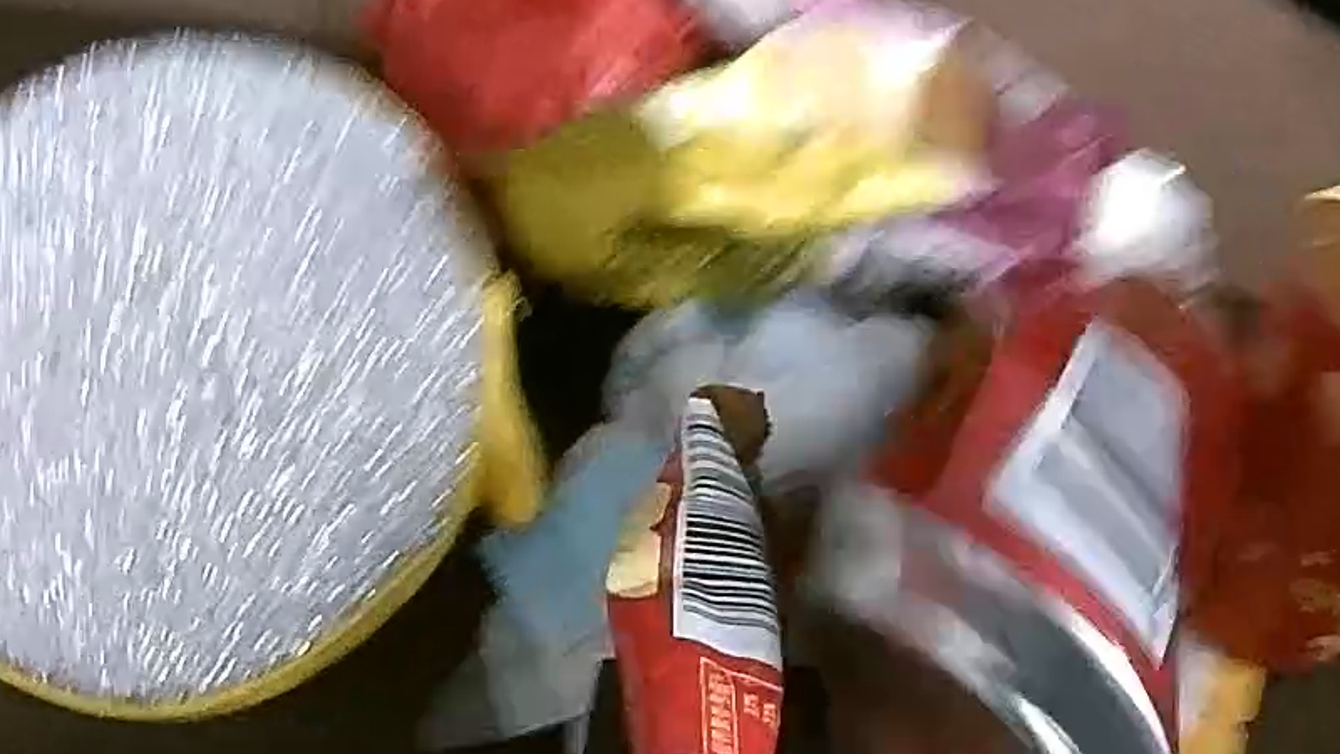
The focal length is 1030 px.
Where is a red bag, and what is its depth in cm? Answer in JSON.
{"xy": [525, 19], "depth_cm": 17.6}
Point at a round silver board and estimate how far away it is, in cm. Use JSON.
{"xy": [161, 359], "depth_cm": 13.3}
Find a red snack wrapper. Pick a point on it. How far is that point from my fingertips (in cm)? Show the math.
Where the fingertips would meet: pixel (700, 692), depth ≈ 13.1 cm
Red snack wrapper: pixel (692, 602), depth ≈ 10.7 cm
Ahead = object depth - fingertip depth = 10.7 - 13.1 = -2.4 cm
Right of the fingertips ≈ -0.1 cm
Down from the fingertips ≈ -1.6 cm
Distance = √(ahead² + right² + down²) = √((-2.4)² + (-0.1)² + (-1.6)²) = 2.9 cm
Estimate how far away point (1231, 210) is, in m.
0.289
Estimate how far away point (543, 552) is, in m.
0.153
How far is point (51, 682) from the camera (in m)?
0.122
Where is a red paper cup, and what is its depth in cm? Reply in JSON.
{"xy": [1325, 533], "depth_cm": 15.9}
